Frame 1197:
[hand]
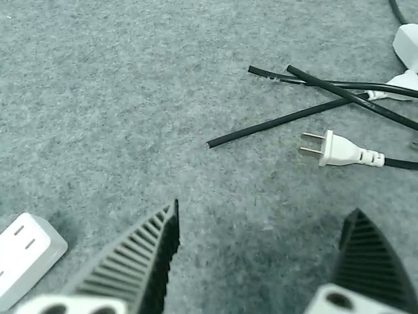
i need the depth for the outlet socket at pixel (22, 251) 6.6 inches
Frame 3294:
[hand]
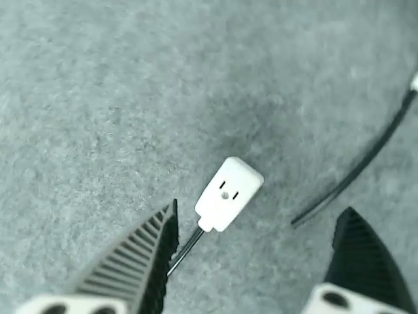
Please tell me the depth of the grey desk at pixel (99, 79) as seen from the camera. 11.0 inches
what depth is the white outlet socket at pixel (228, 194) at 8.3 inches
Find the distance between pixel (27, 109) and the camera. 11.6 inches
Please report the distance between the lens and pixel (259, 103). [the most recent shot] 9.4 inches
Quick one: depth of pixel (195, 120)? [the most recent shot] 9.8 inches
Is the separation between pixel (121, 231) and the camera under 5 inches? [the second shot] Nope
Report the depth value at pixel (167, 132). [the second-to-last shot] 9.0 inches
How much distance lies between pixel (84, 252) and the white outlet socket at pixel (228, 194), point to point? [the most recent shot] 5.6 inches
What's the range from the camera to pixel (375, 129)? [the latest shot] 8.5 inches
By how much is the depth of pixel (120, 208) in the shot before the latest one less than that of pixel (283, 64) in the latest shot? 1.5 inches
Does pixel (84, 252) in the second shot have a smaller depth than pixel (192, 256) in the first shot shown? Nope
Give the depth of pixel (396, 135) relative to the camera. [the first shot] 8.4 inches
